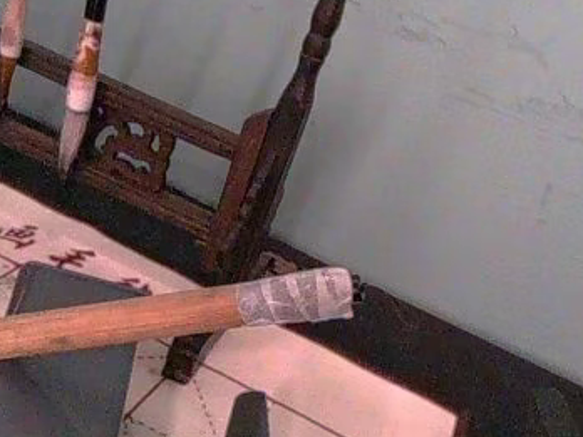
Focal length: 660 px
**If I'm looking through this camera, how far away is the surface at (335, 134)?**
About 42.0 centimeters from the camera.

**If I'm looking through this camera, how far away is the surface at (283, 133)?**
About 30.3 centimeters from the camera.

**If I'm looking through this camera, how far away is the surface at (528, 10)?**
About 35.0 centimeters from the camera.

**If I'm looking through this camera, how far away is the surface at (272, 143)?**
About 30.6 centimeters from the camera.

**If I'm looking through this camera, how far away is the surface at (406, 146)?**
About 40.6 centimeters from the camera.

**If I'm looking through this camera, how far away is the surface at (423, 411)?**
About 34.7 centimeters from the camera.

